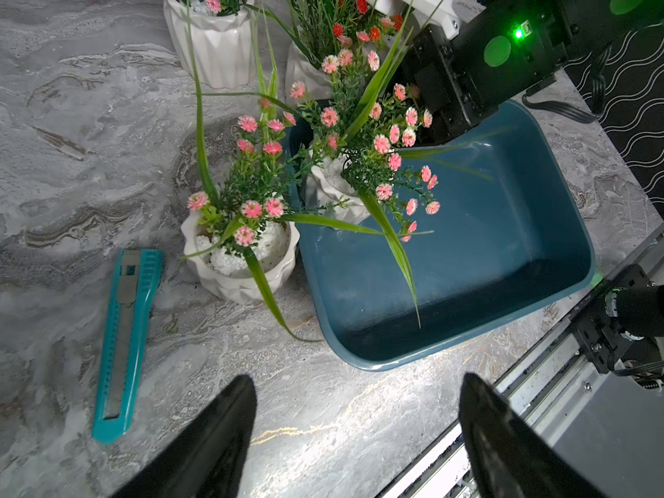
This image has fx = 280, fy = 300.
Could you tell me how far to the left or right the knife is from the fingers?
Answer: 19cm left.
how far is the knife in front of gripper along the direction its pointing
Answer: 10cm.
